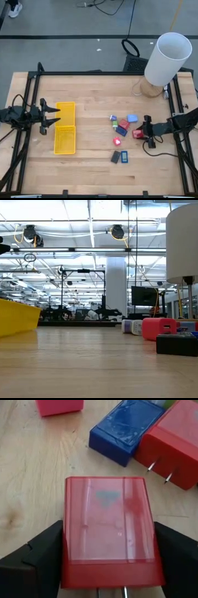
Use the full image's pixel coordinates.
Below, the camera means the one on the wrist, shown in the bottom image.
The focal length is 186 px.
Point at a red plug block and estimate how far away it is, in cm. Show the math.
Pixel: (108, 529)
Opposite edges: (62, 532), (154, 532)
Apparent span = 154 - 62 = 92 px
Physical span: about 4.3 cm
Depth = focal length * physical span / apparent span = 186 * 4.3 / 92 = 8.7 cm
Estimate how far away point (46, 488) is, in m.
0.127
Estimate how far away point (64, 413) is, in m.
0.165
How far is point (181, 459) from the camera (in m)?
0.117
